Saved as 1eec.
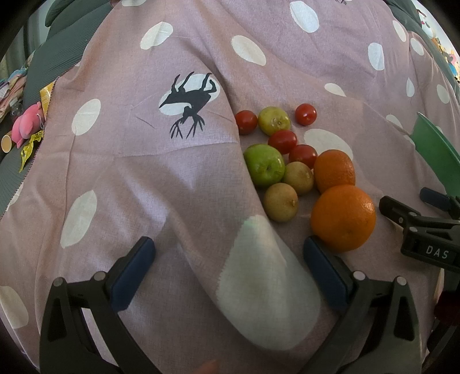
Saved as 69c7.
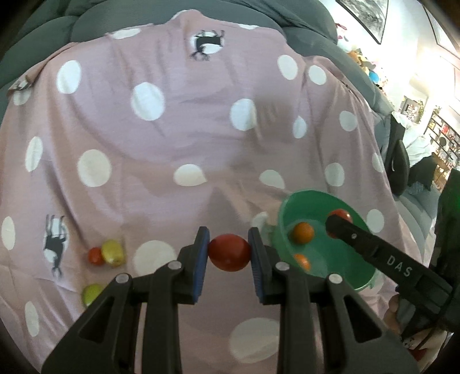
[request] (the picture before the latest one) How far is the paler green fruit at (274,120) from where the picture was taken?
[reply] The z-distance from the camera to the paler green fruit at (274,120) is 0.170 meters.
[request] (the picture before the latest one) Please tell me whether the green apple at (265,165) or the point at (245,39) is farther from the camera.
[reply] From the camera's viewpoint, the farther of the green apple at (265,165) and the point at (245,39) is the point at (245,39).
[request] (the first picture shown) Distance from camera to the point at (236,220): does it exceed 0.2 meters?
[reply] no
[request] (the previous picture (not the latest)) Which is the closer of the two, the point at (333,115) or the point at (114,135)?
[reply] Of the point at (333,115) and the point at (114,135), the camera is closer to the point at (114,135).
